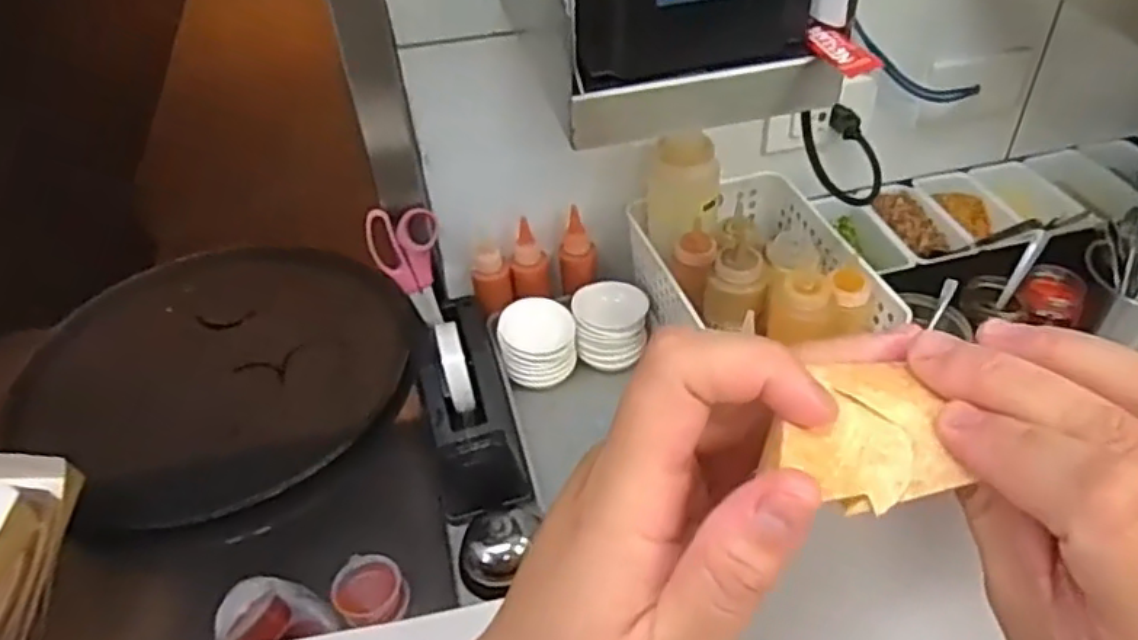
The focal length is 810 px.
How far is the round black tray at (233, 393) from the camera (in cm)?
85.7
